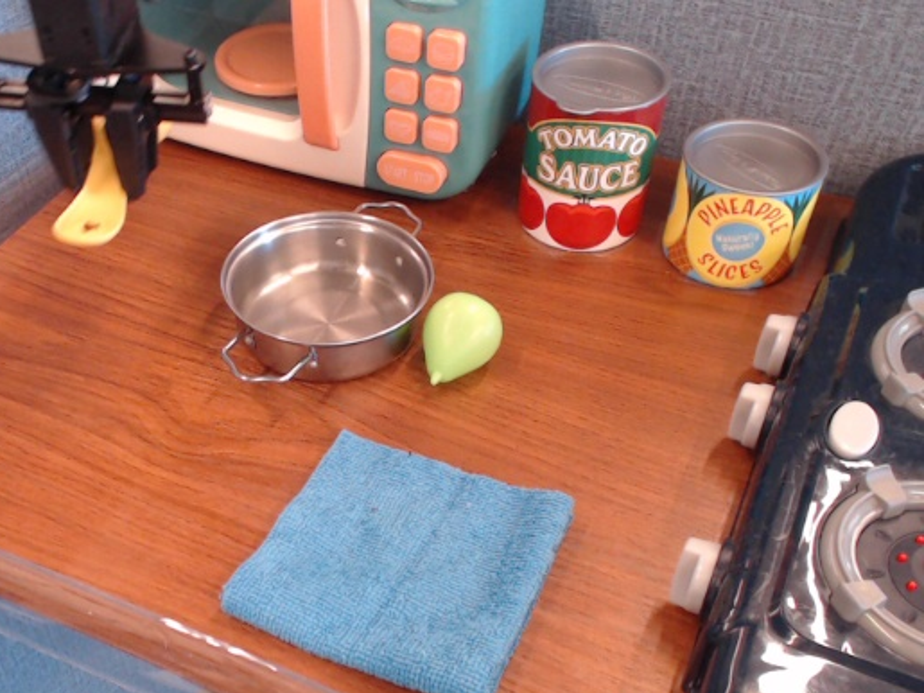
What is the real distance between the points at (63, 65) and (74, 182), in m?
0.060
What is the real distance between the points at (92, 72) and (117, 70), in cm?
1.0
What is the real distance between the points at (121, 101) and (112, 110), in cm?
0.5
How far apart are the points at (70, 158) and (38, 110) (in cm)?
2.7
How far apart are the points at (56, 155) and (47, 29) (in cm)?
6.1
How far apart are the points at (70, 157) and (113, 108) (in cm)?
3.7
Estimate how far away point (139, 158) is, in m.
0.479
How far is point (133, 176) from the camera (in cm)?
48.8
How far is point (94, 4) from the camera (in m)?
0.428
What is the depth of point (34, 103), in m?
0.464
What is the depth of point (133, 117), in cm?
46.1
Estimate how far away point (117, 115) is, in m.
0.462
